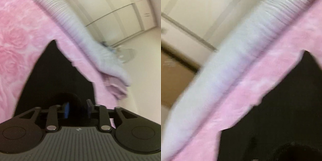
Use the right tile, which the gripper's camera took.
Q: how far between the spot at (163, 28) and the spot at (279, 1)
In metres, please. No need to be exact.
A: approx 1.9 meters
Q: Report the depth value at the spot at (170, 82). In metres, please. No need to be exact.
A: It's about 2.3 meters away.
Q: what depth is the spot at (193, 70) at
In metres, please. No need to be exact.
A: The spot at (193, 70) sits about 2.3 meters away.
Q: How far does the camera sit from the spot at (163, 28), in metres? No need to be exact.
A: Depth: 2.1 meters.
Q: Camera-to-spot at (176, 96) range, in metres? No need to be exact.
A: It's 2.4 meters away.
